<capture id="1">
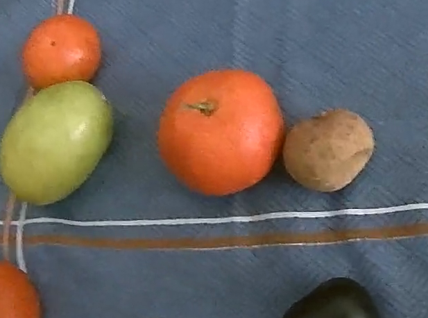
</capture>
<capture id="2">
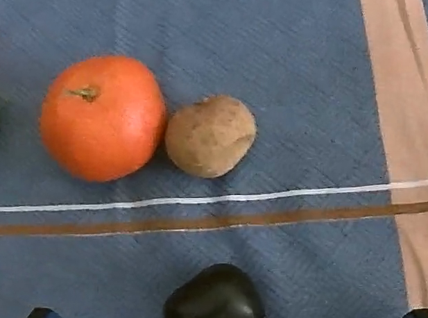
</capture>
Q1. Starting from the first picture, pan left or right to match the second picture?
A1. Right.

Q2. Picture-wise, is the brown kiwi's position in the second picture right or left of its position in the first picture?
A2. Left.

